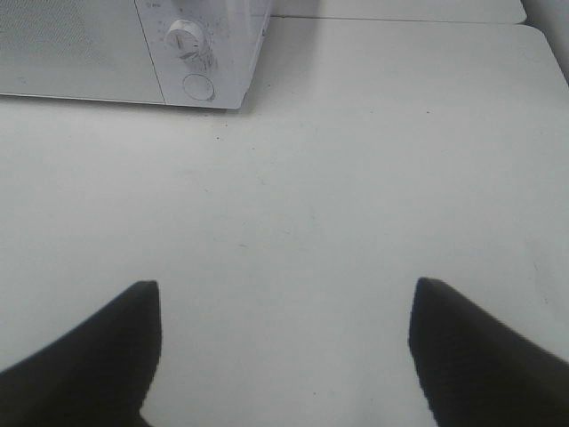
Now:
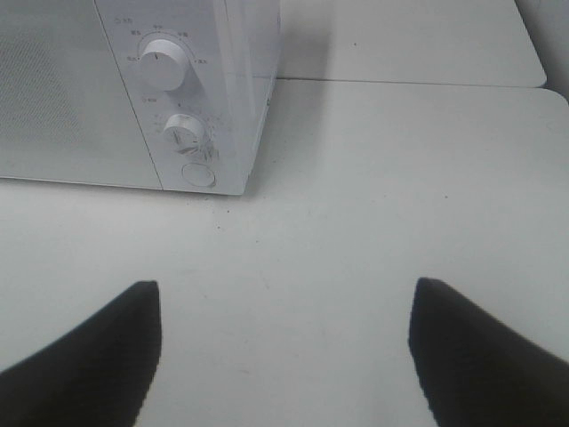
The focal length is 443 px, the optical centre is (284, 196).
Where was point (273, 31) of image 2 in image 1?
out of view
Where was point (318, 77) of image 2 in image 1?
[312, 15]
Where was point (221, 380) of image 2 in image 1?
[220, 255]
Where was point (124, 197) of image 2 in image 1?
[128, 114]
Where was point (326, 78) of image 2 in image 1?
[319, 16]
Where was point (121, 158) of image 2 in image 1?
[126, 71]
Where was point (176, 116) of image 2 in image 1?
[178, 21]
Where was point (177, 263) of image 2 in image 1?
[179, 167]
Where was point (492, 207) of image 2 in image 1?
[470, 121]
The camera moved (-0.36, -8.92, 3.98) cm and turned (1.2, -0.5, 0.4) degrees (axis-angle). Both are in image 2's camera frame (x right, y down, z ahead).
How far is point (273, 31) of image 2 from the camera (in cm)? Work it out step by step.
In image 1: out of view, so can't triangulate
Depth: about 58.0 cm
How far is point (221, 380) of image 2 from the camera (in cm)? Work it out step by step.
In image 1: (220, 255)
Lens distortion: small
With the camera's turn undone = (220, 255) rotated by (-1.2, 0.5, -0.4) degrees = (224, 265)
Parallax in y = 265 - 380 = -115 px
Pixels from centre = 265 - 196 = 69 px
Depth = (focal length * move down - pixels from centre * move ahead) / parallax = (443 * (-8.92) - 69 * 3.98) / (-115) = (-3951.56 - 274.62) / (-115) = -4226.18 / (-115) = 36.7 cm
